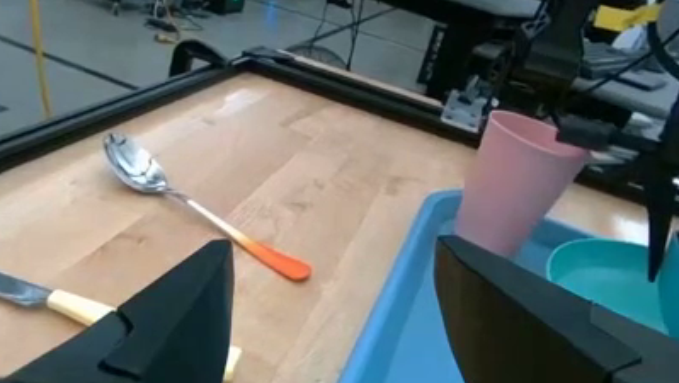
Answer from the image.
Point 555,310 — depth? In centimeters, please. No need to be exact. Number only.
8
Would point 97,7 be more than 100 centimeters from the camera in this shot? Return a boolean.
True
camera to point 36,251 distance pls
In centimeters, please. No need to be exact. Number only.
32
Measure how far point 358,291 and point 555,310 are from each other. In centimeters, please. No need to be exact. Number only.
33
